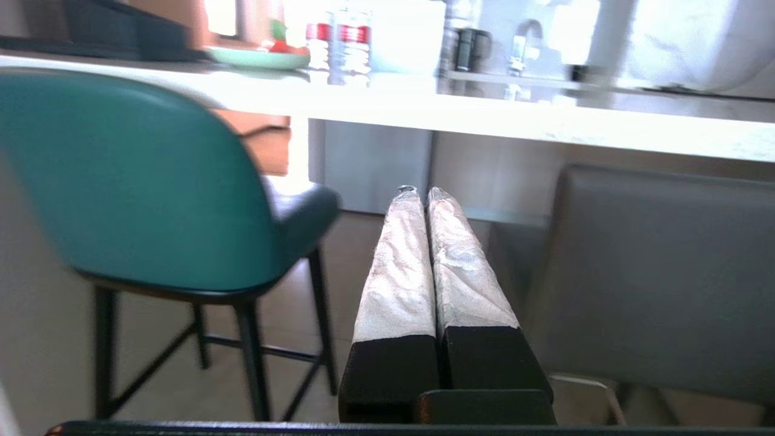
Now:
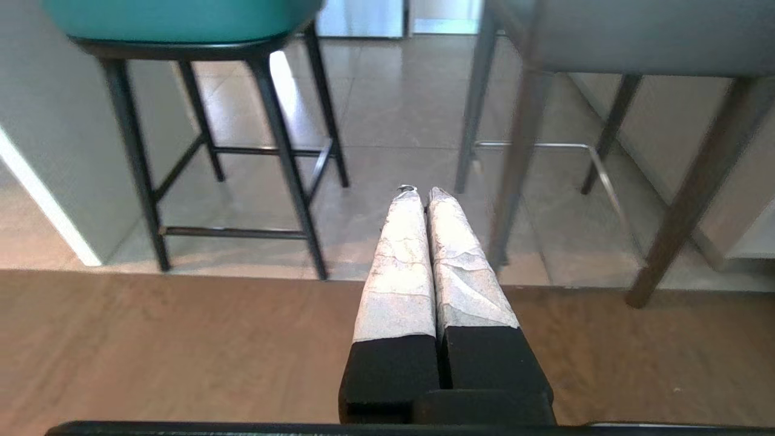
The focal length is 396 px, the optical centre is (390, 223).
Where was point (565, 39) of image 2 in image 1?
[565, 343]
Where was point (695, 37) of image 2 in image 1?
[715, 361]
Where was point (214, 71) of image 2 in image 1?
hidden
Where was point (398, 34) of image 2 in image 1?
hidden
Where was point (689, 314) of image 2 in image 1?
out of view
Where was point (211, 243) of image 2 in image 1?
out of view
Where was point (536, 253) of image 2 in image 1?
out of view
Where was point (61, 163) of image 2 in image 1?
[32, 356]
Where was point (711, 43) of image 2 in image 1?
[736, 370]
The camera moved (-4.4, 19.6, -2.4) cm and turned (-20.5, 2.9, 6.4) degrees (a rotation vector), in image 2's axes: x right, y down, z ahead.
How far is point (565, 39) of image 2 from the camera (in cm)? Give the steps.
In image 1: (565, 343)
Lens distortion: small
Without the rotation = (565, 343) rotated by (20.5, -2.9, -6.4) degrees = (540, 179)
Shift in y = 179 - 39 = 140 px
Pixels from centre = 179 - 223 = -44 px
Depth = (focal length · move down - pixels from centre · move ahead) / shift = (396 · 19.6 - (-44) · (-2.4)) / 140 = (7761.6 - 105.6) / 140 = 7656 / 140 = 54.7 cm
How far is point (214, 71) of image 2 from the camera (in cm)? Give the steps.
In image 1: hidden, so can't triangulate
Depth by eye ≈ 184.8 cm
